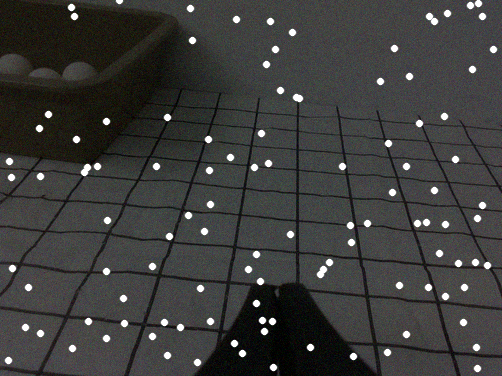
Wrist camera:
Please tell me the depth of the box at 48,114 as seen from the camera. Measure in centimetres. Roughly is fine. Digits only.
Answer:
40
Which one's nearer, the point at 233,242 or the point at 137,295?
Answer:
point at 137,295
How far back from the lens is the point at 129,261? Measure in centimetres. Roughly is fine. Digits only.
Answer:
34
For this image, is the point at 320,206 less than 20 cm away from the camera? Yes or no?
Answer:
No
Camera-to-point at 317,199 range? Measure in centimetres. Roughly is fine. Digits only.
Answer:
42
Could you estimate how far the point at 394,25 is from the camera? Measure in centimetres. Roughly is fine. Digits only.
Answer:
52
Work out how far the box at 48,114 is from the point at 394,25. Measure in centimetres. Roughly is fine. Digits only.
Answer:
36
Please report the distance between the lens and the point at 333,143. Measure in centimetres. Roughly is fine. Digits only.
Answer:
50
